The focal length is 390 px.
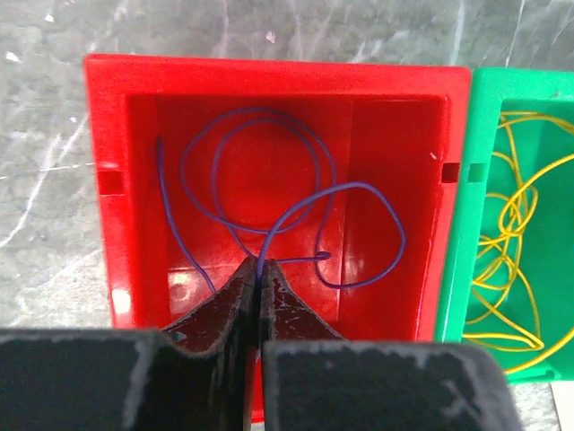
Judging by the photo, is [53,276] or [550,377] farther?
[550,377]

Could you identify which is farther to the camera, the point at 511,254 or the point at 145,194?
the point at 511,254

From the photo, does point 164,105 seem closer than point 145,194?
No

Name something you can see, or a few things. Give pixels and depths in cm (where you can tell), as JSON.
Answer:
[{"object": "red bin", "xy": [276, 67], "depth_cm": 11.3}, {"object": "purple cable", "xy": [352, 186]}]

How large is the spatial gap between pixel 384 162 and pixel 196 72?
0.095 meters

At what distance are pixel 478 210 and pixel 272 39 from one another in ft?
0.393

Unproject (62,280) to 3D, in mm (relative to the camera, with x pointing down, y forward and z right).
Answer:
(33, 192, -114)

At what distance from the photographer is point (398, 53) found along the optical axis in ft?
0.657

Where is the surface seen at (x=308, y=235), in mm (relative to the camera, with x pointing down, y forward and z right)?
(11, 215, 12)

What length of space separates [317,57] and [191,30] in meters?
0.061

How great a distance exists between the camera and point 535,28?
0.704ft

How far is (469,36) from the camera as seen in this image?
20.7cm

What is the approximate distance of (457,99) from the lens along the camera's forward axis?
0.130 m

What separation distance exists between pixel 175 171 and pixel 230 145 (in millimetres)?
30

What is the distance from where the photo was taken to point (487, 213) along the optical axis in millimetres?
237

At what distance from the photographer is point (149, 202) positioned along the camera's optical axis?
148mm

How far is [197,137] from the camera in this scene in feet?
0.612

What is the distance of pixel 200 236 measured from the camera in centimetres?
20.1
